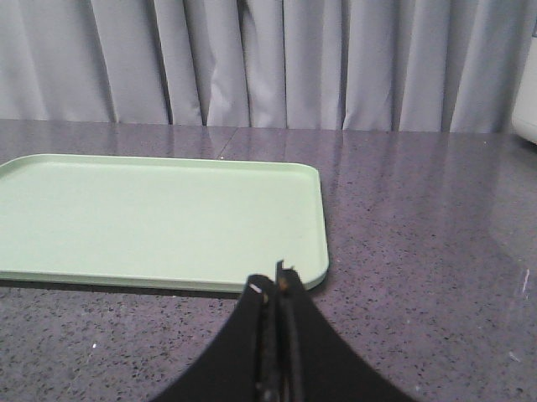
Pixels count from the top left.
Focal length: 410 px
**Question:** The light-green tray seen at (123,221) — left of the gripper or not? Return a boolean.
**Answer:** true

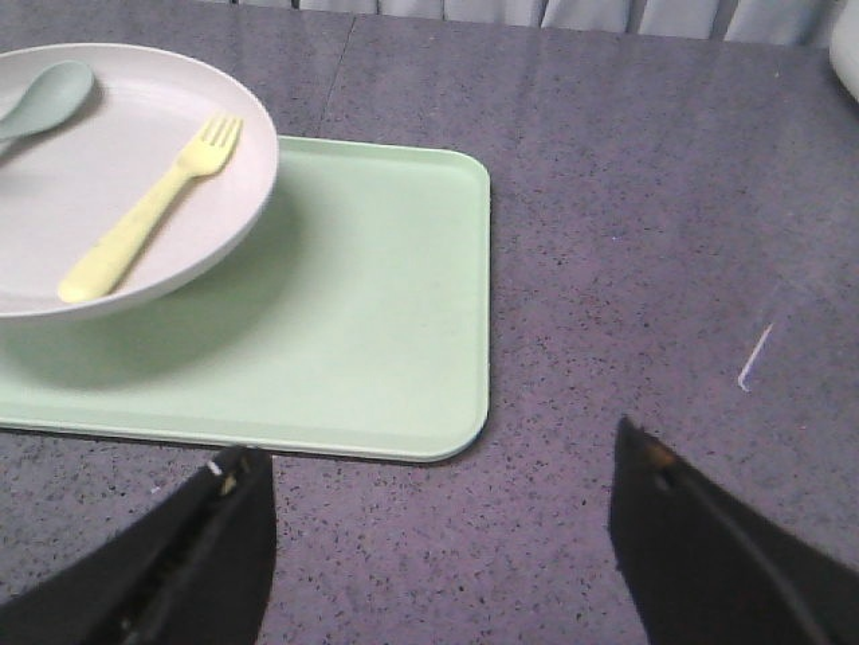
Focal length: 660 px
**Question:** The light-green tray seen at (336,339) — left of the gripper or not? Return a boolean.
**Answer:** true

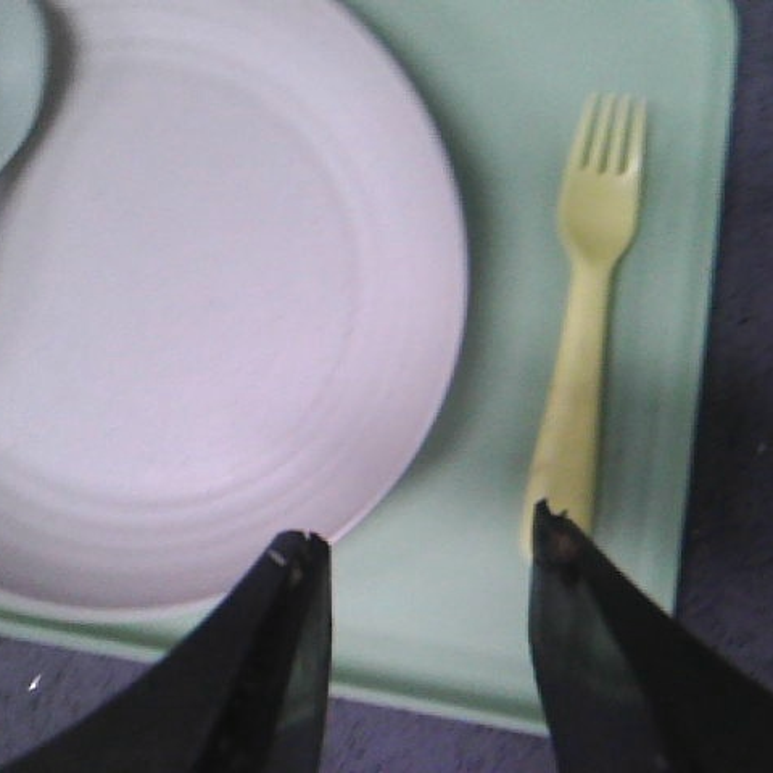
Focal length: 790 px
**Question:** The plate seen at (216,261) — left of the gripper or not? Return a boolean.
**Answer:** true

